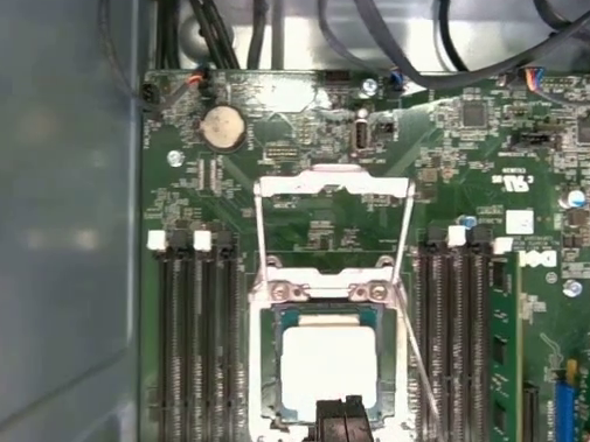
the thin locking lever near [421, 371] distance from lens = 8.6 in.
deeper object, the spot at [437, 238] vs the cpu cover near [332, 177] = The spot at [437, 238].
farther from viewpoint the spot at [420, 334] vs the spot at [16, 142] = The spot at [420, 334].
camera-to-spot at [283, 97] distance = 9.0 in.
the spot at [420, 173] z distance from camera = 8.9 in.
the spot at [486, 379] camera distance = 8.4 in.
